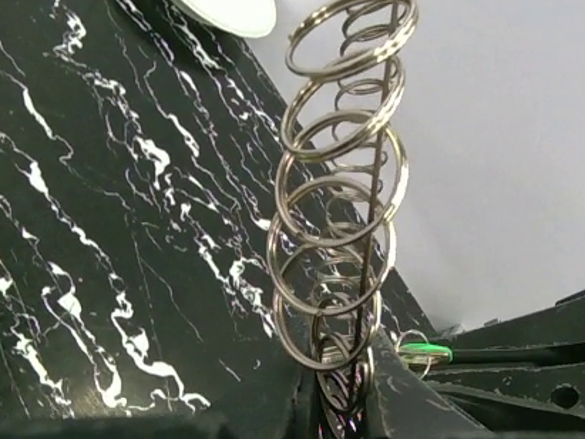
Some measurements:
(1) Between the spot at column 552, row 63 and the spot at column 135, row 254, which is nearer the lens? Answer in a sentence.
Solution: The spot at column 135, row 254 is closest.
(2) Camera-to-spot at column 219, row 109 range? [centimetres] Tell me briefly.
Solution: Roughly 67.5 cm from the viewpoint.
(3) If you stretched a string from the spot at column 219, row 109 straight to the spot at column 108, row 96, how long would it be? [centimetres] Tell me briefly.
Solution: ~14.2 cm
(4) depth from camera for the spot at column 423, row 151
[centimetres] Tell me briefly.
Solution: Around 76.0 cm.
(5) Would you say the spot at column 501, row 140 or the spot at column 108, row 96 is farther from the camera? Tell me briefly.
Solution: Probably the spot at column 501, row 140.
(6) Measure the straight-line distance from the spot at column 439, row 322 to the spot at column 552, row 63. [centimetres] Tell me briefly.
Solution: Roughly 40.1 cm in a straight line.
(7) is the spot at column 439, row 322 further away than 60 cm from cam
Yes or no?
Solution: Yes
